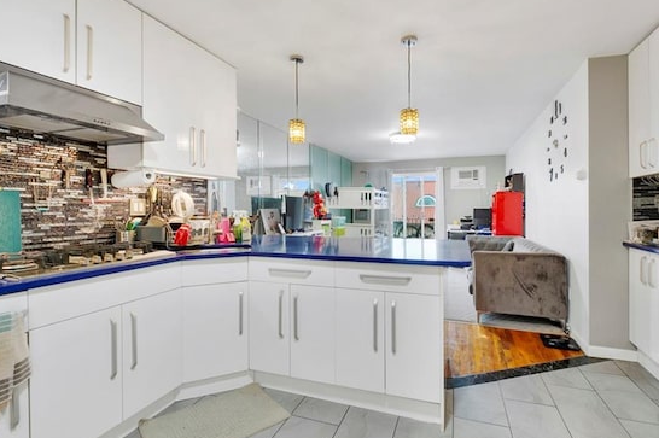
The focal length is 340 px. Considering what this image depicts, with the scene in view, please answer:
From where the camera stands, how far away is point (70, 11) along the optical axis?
173 centimetres

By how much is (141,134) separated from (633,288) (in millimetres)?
3503

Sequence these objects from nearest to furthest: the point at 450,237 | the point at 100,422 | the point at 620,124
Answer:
the point at 100,422
the point at 620,124
the point at 450,237

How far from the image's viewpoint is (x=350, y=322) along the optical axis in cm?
193

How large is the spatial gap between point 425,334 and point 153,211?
6.36 ft

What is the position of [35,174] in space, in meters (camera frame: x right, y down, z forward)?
(-1.54, -0.24, 1.87)

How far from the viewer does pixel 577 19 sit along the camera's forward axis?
1996 mm

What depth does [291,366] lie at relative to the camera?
6.88 ft

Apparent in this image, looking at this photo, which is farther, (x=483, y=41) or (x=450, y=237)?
(x=450, y=237)

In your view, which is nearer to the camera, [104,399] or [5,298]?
[5,298]

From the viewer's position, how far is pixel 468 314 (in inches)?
147

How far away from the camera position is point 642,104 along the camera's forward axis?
2263 millimetres

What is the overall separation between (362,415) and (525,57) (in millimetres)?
2796

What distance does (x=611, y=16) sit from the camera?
1947 millimetres

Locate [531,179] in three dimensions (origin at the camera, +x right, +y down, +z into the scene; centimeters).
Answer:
(287, -56, 457)

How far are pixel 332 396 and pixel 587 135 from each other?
2721mm

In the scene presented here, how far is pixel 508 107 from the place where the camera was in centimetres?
382

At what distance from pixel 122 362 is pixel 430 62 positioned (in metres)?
2.85

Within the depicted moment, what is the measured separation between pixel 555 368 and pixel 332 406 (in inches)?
66.3

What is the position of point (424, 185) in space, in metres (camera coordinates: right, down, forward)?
(2.42, -0.86, 8.34)

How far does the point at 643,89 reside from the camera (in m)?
2.24

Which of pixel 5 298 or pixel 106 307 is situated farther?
pixel 106 307

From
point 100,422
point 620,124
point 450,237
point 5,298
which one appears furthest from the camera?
point 450,237
